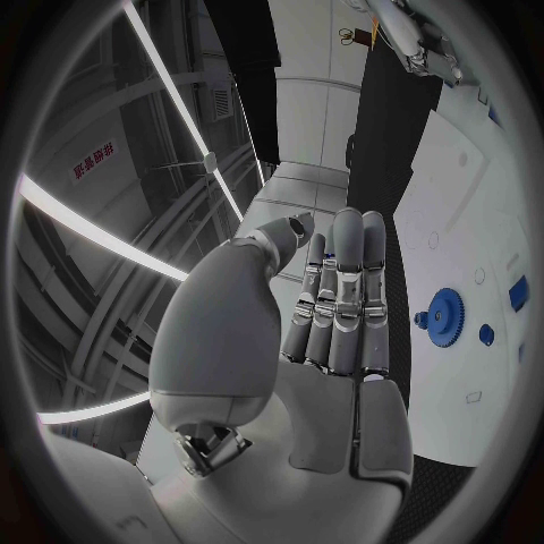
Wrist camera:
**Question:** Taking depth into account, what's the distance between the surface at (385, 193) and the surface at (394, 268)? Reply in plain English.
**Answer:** I'd say 0.2 m.

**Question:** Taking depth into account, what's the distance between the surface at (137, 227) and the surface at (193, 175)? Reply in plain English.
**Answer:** I'd say 1.1 m.

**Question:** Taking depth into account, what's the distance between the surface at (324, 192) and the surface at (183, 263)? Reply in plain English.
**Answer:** I'd say 2.5 m.

